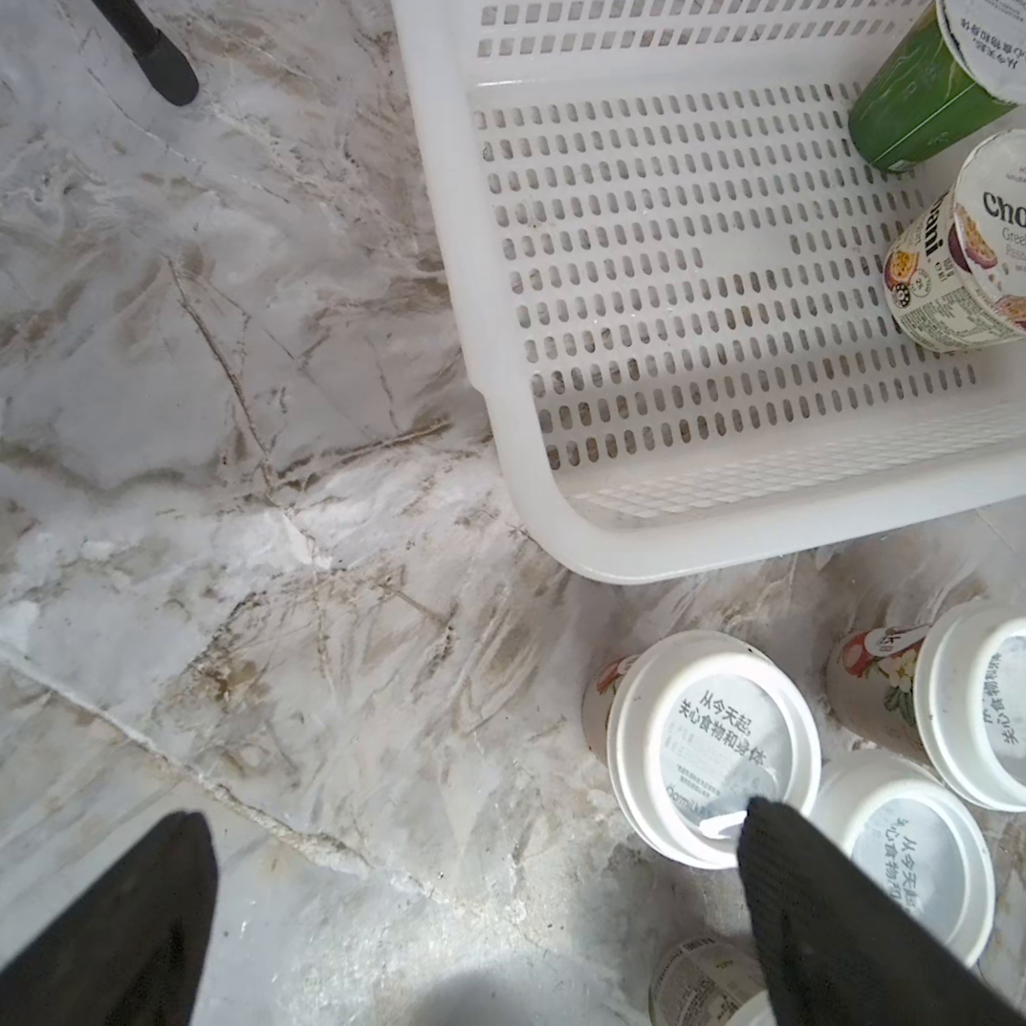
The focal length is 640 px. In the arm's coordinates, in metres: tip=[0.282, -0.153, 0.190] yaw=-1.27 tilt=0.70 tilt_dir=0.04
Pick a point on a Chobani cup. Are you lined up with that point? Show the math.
Chobani cup: pixel (983, 55)
Spot straight below the gripper: (393, 694)
Gap right in the picture ≈ 0.236 m
Gap up in the picture ≈ 0.246 m
Picture right, in the arm's axes = (cos(yaw), sin(yaw)) = (cos(-1.27), sin(-1.27)) = (0.296, -0.955)
Picture up, in the arm's axes = (-sin(yaw), cos(yaw)) = (0.955, 0.296)
Move = gap right × picture right + gap up × picture up = 0.236 × (0.296, -0.955) + 0.246 × (0.955, 0.296) = (0.305, -0.153) m
New position = tip + move = (0.282, -0.153) + (0.305, -0.153) = (0.587, -0.306) m
Distance to move = √(0.305² + (-0.153)²) = 0.341 m
Lined up (within 0.02 m)? 0.341 ≥ 0.02, so no
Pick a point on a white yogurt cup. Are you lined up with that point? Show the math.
White yogurt cup: pixel (696, 717)
Spot straight below the gripper: (393, 694)
Gap right in the picture ≈ 0.095 m
Gap up in the picture ≈ -0.002 m
Picture right, in the arm's axes = (cos(yaw), sin(yaw)) = (cos(-1.27), sin(-1.27)) = (0.296, -0.955)
Picture up, in the arm's axes = (-sin(yaw), cos(yaw)) = (0.955, 0.296)
Move = gap right × picture right + gap up × picture up = 0.095 × (0.296, -0.955) + (-0.002) × (0.955, 0.296) = (0.026, -0.091) m
New position = tip + move = (0.282, -0.153) + (0.026, -0.091) = (0.308, -0.244) m
Distance to move = √(0.026² + (-0.091)²) = 0.095 m
Lined up (within 0.02 m)? 0.095 ≥ 0.02, so no
